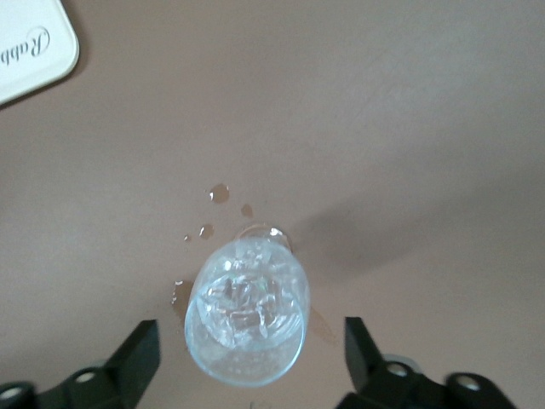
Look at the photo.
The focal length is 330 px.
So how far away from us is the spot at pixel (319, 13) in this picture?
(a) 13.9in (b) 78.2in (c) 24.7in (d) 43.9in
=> a
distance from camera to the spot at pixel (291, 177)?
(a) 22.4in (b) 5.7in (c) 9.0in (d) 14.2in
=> d
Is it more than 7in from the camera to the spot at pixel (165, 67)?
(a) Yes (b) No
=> a
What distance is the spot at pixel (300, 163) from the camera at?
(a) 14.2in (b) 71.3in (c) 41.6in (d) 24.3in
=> a
